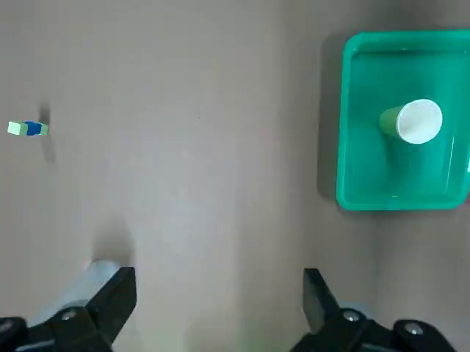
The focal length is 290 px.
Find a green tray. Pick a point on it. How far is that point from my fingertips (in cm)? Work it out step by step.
Where the fingertips would meet: pixel (221, 272), depth ≈ 15.6 cm
Green tray: pixel (392, 69), depth ≈ 54.4 cm
Ahead = object depth - fingertip depth = 54.4 - 15.6 = 38.8 cm
Right of the fingertips ≈ 30.9 cm
Down from the fingertips ≈ -26.5 cm
Distance = sqrt(ahead^2 + right^2 + down^2) = sqrt(38.8^2 + 30.9^2 + (-26.5)^2) = 56.2 cm
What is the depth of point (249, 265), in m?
0.636
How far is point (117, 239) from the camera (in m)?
0.629
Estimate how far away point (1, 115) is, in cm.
57.7
